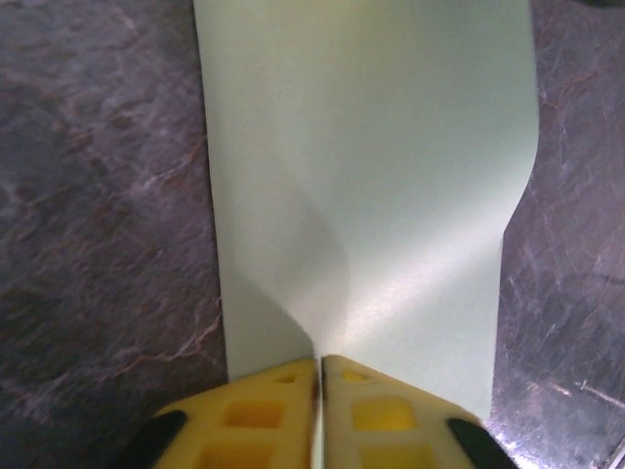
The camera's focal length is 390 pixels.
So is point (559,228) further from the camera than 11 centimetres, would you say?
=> yes
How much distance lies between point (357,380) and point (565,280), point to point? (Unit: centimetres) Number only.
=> 13
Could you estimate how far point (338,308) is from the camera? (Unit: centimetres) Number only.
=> 9
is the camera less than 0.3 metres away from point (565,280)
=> yes
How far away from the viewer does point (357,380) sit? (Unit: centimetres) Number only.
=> 8
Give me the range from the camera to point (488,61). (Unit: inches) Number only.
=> 4
